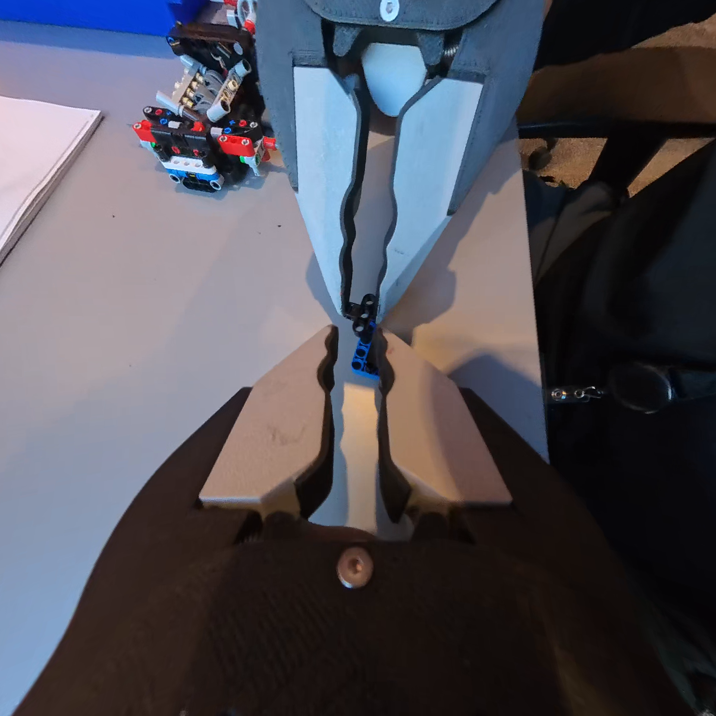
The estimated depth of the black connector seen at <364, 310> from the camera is 6.4 inches.
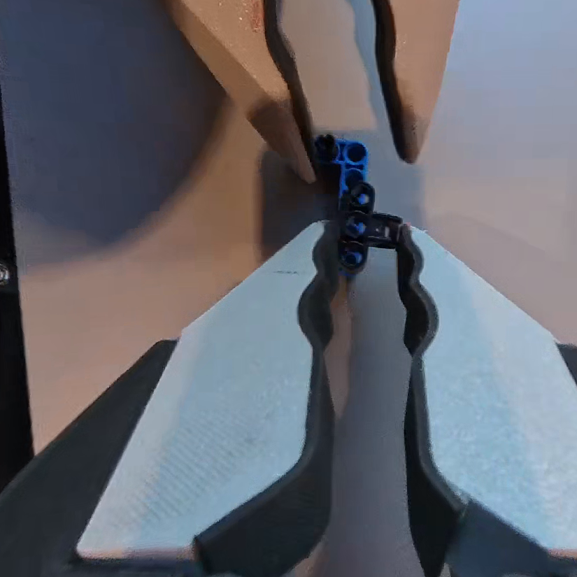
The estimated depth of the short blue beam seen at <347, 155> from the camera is 6.4 inches.
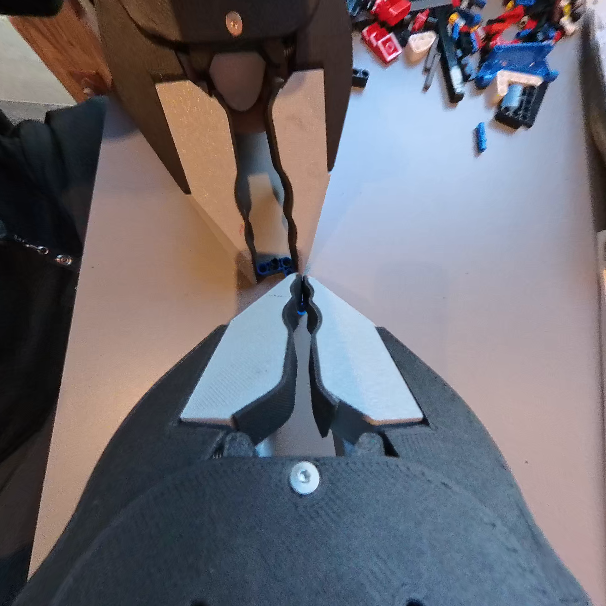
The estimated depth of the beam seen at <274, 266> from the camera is 6.5 inches.
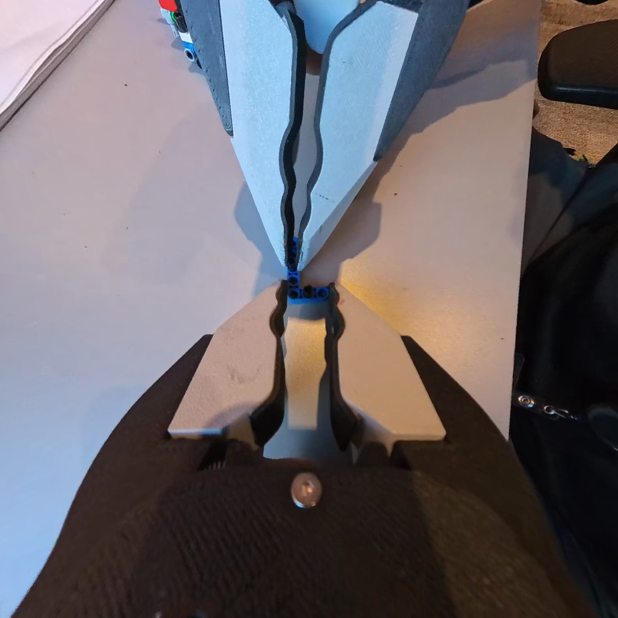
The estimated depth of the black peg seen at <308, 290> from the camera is 5.8 inches.
